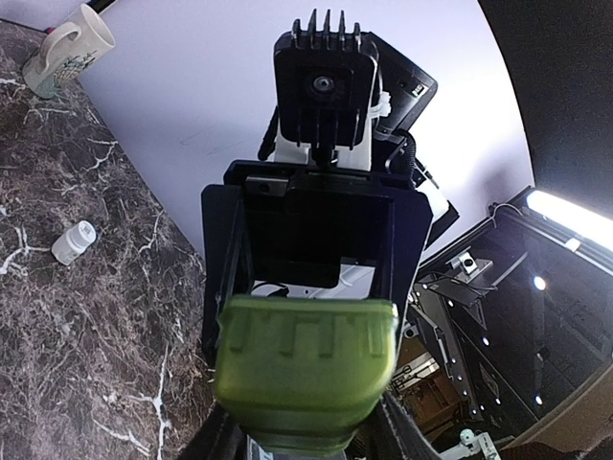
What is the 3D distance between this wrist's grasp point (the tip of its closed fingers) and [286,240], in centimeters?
10.4

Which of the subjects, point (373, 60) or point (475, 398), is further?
point (475, 398)

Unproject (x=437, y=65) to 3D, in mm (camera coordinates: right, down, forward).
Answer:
(340, -405, 685)

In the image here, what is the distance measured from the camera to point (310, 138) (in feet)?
0.439

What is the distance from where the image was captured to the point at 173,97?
0.635 meters

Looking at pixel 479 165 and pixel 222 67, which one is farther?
pixel 479 165

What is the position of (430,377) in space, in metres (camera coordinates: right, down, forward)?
(1.863, 2.049, 4.065)

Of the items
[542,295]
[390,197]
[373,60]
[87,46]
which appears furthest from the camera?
[542,295]

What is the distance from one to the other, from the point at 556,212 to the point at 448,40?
19.39 inches

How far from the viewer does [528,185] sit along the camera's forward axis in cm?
84.5

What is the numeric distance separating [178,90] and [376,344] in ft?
2.330

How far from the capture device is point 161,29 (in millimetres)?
583

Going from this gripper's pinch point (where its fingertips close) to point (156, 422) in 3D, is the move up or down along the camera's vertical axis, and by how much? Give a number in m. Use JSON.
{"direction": "down", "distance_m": 0.151}

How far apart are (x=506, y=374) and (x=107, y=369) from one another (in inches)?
224.24

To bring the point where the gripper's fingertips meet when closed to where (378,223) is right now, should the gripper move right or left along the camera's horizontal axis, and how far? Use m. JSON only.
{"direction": "right", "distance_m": 0.040}

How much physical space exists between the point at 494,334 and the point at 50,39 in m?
5.622

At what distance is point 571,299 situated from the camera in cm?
276.1

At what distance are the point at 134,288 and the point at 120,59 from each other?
1.698 feet

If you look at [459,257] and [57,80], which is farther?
[459,257]

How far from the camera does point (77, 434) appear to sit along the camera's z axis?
0.633ft

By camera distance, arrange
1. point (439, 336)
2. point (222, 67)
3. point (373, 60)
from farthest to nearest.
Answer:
point (439, 336) → point (222, 67) → point (373, 60)

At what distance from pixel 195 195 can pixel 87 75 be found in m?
0.384

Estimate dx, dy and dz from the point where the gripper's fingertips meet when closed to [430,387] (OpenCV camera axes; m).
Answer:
(1.911, 2.202, 4.033)

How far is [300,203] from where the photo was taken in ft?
0.549

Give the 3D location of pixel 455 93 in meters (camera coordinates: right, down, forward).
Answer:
(0.397, -0.347, 0.715)

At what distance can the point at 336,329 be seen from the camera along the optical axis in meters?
0.066

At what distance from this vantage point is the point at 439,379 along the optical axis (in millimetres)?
4133
